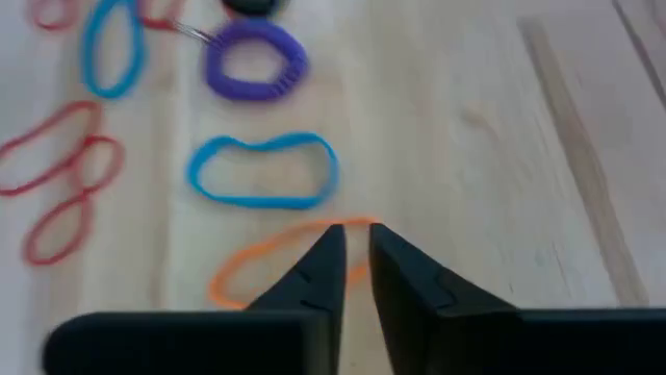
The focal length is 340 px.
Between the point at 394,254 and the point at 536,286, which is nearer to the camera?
the point at 394,254

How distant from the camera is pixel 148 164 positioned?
172 millimetres

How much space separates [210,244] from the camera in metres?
0.155

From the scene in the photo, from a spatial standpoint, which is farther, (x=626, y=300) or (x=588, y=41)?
(x=588, y=41)

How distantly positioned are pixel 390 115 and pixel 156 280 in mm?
132

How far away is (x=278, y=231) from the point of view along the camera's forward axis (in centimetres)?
15.1

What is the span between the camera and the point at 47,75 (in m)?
0.200

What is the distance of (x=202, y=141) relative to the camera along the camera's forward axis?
171 millimetres

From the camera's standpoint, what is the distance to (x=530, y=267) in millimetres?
132

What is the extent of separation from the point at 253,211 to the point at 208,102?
0.216ft

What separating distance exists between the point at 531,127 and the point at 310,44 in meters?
0.114

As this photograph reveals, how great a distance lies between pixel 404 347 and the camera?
0.076 metres

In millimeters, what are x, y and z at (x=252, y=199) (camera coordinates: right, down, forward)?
(-36, 6, 156)

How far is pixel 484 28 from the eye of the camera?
0.166 meters

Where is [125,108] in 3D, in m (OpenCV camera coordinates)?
(-0.112, -0.042, 0.184)

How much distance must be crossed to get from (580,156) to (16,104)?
0.296m

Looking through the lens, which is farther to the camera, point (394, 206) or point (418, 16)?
point (418, 16)

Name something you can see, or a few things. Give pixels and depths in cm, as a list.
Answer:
- purple coil (255,56): 18.1 cm
